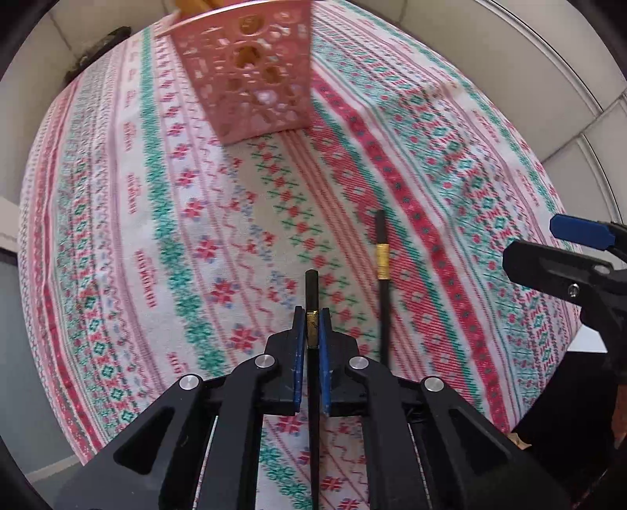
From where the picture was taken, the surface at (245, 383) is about 67 mm away.
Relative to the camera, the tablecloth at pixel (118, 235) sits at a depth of 148 mm.
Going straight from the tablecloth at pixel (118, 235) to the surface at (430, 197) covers 249 mm.
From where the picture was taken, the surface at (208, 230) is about 152 mm away.
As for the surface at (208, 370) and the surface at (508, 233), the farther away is the surface at (508, 233).
